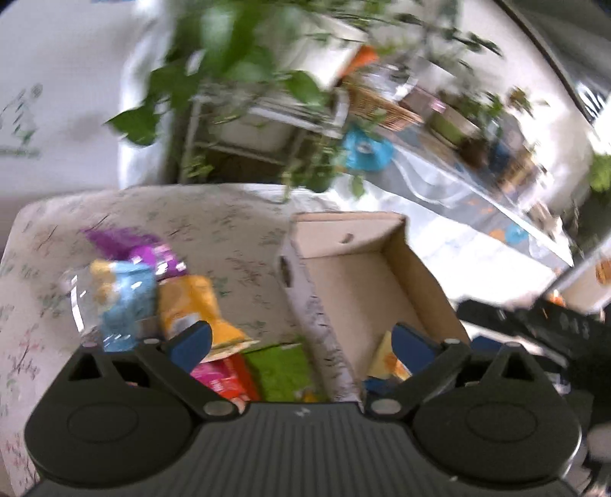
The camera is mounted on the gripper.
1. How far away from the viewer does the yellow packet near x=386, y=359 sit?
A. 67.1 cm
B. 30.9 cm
B
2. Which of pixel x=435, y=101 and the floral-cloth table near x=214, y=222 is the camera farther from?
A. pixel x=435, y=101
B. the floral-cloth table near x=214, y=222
A
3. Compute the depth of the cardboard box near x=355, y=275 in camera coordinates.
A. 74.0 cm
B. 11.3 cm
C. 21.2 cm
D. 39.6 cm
D
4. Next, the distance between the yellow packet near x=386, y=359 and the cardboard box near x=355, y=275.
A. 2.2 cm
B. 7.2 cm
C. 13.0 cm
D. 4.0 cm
C
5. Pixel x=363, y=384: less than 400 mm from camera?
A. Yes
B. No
A
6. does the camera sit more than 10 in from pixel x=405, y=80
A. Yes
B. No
A
